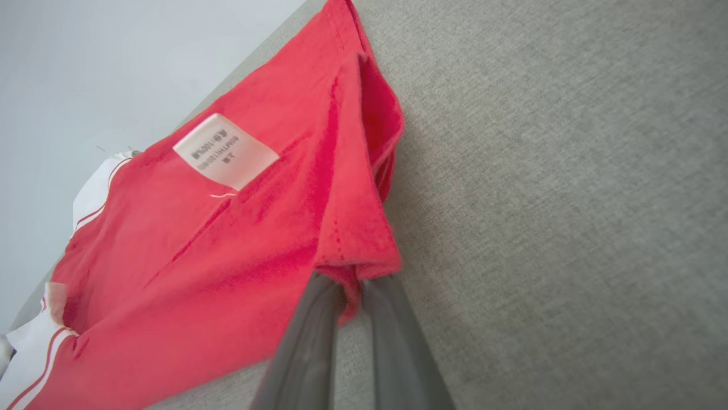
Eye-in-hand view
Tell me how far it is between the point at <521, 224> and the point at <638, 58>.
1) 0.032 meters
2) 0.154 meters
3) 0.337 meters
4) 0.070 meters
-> 4
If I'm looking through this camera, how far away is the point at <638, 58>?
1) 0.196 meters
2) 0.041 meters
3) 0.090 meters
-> 3
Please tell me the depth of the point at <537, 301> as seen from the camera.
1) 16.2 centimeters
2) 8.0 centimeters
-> 2
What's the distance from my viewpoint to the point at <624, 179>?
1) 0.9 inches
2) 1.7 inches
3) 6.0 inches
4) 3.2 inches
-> 4
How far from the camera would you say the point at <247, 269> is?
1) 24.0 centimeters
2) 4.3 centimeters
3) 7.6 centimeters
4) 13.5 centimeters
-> 4
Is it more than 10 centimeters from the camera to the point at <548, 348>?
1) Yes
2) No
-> 2
